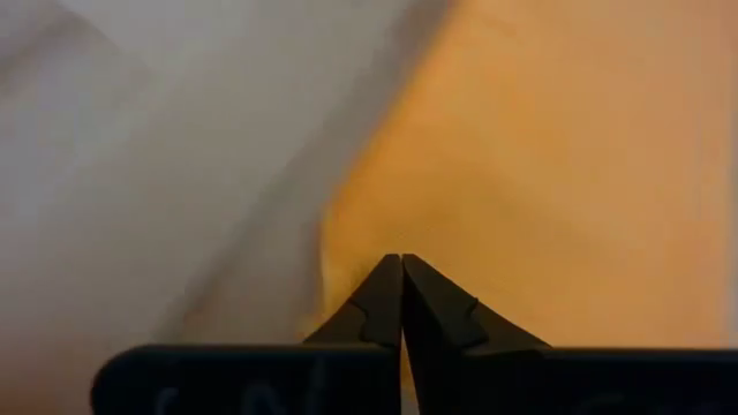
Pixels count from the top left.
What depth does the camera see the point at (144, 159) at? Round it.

10 centimeters from the camera.

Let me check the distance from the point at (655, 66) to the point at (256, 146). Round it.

approx 18 centimeters

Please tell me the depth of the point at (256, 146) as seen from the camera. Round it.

It's roughly 11 centimeters from the lens.

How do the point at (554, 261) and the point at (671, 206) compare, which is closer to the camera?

The point at (554, 261), it seems.

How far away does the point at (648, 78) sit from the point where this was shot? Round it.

17 centimeters, roughly.

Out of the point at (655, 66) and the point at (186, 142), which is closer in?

The point at (186, 142).

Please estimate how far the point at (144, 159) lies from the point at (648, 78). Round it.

About 20 centimeters.

